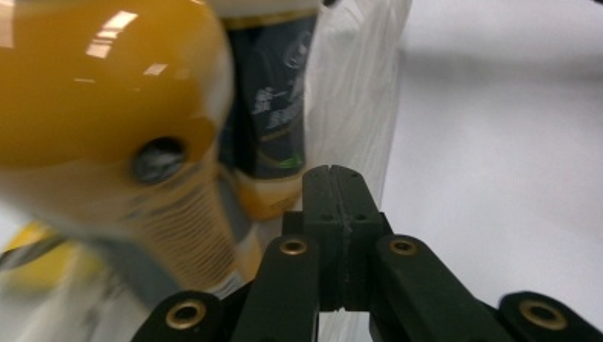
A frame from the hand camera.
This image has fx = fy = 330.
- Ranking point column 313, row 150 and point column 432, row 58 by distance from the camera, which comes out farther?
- point column 432, row 58
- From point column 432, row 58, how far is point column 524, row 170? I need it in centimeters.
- 12.5 centimeters
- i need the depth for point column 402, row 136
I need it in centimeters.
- 23.3 centimeters
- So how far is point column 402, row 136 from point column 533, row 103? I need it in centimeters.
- 12.0 centimeters
